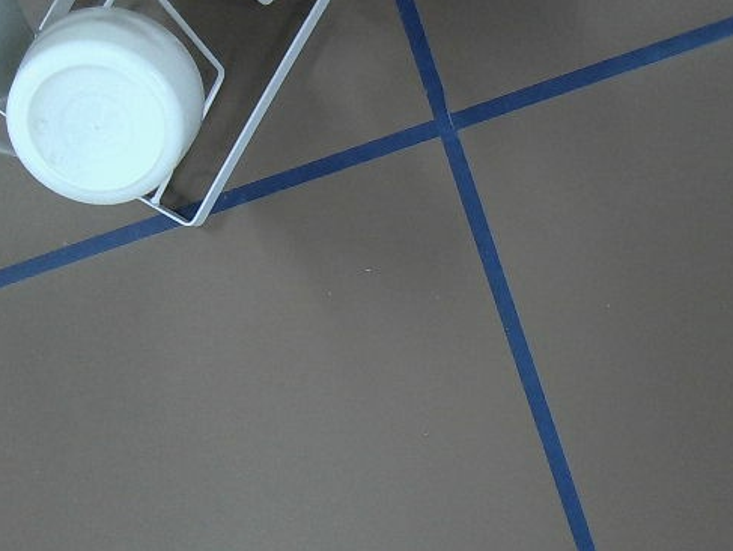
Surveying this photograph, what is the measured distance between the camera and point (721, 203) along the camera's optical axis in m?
0.38

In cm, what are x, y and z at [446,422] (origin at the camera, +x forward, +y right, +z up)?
(39.9, 4.6, -8.4)

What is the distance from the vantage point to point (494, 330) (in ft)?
1.29

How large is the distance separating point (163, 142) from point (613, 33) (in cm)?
25.8

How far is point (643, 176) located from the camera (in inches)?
15.01

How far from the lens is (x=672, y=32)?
0.38 meters

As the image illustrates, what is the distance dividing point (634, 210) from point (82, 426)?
13.49 inches

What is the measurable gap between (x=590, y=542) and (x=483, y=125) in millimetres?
245

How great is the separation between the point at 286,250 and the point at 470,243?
0.10m

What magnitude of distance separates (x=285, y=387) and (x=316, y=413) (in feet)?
0.08

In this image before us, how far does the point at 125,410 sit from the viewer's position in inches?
16.48

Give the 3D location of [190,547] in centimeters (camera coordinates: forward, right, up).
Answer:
(41.8, -10.4, -16.0)

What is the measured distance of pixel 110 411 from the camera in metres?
0.42

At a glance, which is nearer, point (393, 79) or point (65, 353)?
point (393, 79)

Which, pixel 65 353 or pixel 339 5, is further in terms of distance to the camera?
pixel 65 353

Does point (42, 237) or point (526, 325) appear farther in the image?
point (42, 237)

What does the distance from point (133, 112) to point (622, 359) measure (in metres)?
0.28

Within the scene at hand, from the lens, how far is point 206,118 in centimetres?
40.4

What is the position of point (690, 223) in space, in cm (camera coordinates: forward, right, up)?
(38.0, 18.0, 2.9)

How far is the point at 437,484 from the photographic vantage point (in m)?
0.40

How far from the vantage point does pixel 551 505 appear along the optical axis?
1.294 feet
